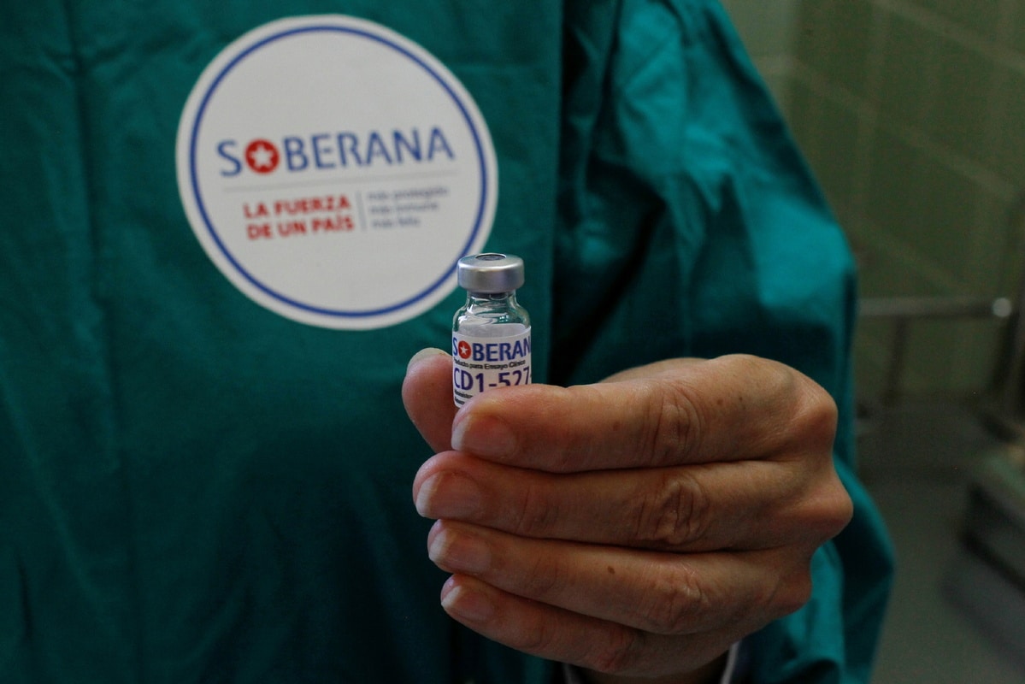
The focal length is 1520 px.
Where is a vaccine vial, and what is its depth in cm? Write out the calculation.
Location: (489, 327)
Endpoints: (485, 391), (495, 253)
Size in pixels = sqrt((495 - 485)^2 + (391 - 253)^2) = 138 px
Actual size ≈ 2.9 cm
Depth = focal length * actual size / size in pixels = 1520 * 2.9 / 138 = 31.9 cm
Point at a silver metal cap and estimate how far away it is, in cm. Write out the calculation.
Location: (490, 273)
Endpoints: (457, 273), (523, 273)
Size in pixels = 523 - 457 = 66 px
Actual size ≈ 1.3 cm
Depth = focal length * actual size / size in pixels = 1520 * 1.3 / 66 = 29.9 cm
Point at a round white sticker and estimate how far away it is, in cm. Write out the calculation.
Location: (334, 173)
Endpoints: (205, 71), (454, 265)
Size in pixels = sqrt((454 - 205)^2 + (265 - 71)^2) = 316 px
Actual size ≈ 8.0 cm
Depth = focal length * actual size / size in pixels = 1520 * 8.0 / 316 = 38.5 cm
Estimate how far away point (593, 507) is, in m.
0.33
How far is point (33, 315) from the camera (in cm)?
37.0
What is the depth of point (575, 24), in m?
0.41
